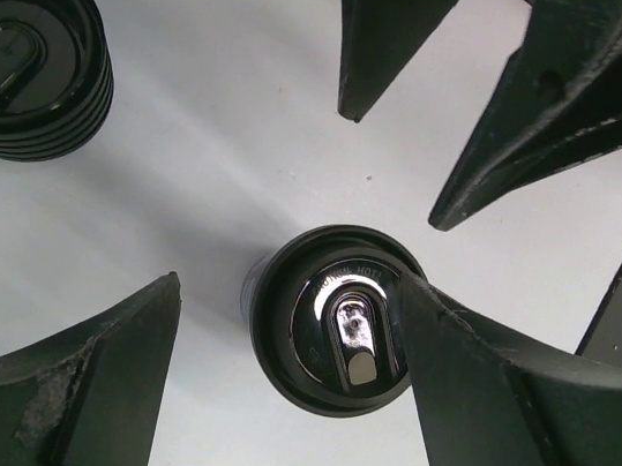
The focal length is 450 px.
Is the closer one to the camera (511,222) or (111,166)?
(111,166)

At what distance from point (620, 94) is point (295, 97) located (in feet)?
0.708

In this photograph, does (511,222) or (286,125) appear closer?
(286,125)

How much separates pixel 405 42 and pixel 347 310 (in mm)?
118

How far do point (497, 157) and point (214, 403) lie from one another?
0.750 feet

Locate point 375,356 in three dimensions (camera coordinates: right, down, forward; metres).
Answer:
(0.028, 0.055, 0.201)

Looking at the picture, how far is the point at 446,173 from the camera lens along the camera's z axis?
0.355 metres

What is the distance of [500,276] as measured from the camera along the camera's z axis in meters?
0.370

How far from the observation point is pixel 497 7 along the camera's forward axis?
38.1 centimetres

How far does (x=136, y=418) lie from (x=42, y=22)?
0.660 ft

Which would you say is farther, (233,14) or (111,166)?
(233,14)

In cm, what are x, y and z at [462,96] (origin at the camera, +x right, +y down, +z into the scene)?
(12.0, -10.9, 36.3)

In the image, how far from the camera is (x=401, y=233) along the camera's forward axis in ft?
1.108

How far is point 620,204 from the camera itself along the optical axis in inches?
16.72

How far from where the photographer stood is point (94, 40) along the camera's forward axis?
20.6 cm

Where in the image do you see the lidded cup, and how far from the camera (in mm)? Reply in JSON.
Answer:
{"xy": [337, 320], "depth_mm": 197}

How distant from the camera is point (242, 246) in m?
0.295

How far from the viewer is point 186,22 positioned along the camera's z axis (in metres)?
0.286
